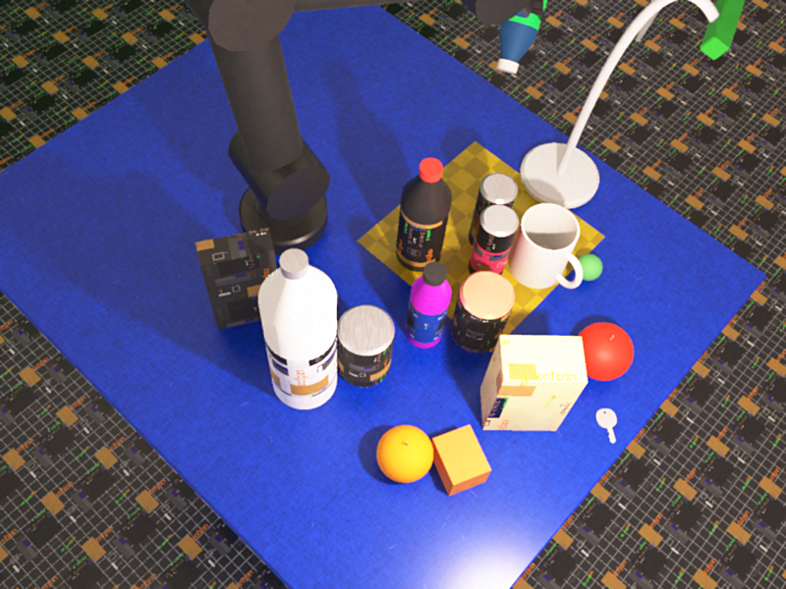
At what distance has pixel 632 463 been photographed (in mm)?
2079

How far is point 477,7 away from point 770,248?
1.830 m

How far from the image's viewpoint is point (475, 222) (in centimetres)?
121.6

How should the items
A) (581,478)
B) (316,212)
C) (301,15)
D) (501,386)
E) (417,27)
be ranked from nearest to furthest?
(501,386) < (581,478) < (316,212) < (301,15) < (417,27)

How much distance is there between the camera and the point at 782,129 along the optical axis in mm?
2665

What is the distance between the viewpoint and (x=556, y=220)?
1.210 metres

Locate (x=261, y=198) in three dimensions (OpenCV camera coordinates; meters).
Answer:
(-0.178, -0.130, 1.122)

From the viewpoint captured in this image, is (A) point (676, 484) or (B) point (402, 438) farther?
(A) point (676, 484)

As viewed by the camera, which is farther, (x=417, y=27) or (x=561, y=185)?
(x=417, y=27)

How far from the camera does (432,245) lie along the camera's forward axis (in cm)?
118.2

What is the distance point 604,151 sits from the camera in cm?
257.8

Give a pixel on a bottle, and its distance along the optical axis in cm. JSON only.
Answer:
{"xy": [517, 39], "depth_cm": 120.0}

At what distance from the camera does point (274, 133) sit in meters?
1.033

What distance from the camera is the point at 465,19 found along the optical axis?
111.62 inches

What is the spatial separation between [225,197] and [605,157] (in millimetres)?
1600

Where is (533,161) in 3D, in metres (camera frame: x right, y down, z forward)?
(0.227, -0.214, 1.332)

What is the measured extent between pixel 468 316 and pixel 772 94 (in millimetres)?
2122

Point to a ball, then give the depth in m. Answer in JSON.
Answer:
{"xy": [590, 267], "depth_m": 1.216}

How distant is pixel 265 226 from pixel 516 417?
0.459 metres
